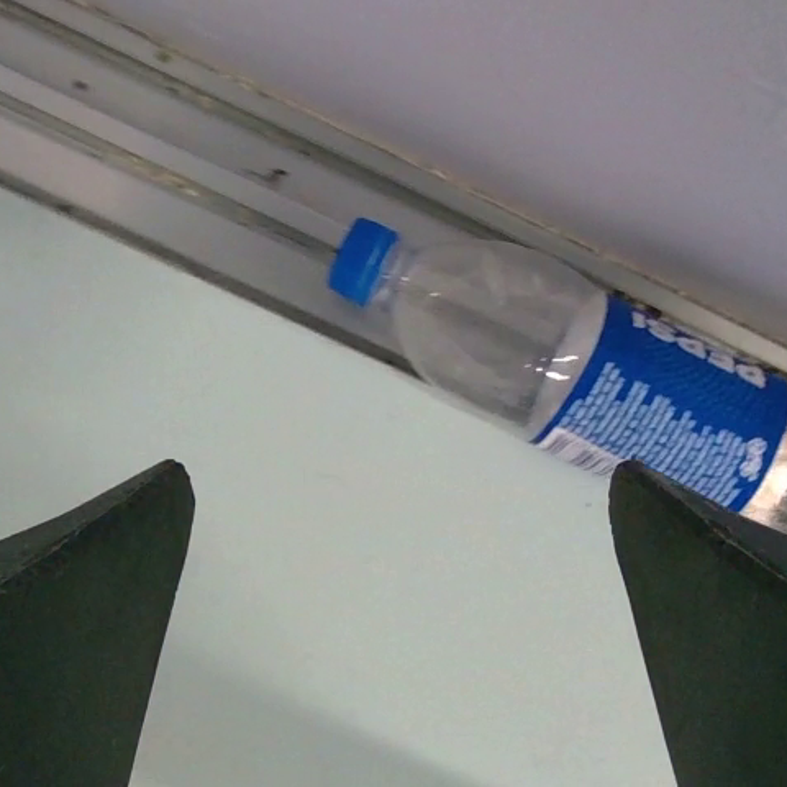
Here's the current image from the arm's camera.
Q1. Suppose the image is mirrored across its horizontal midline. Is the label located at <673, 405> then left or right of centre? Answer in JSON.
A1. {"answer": "right"}

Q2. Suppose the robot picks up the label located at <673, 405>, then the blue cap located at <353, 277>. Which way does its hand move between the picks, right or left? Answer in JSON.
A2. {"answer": "left"}

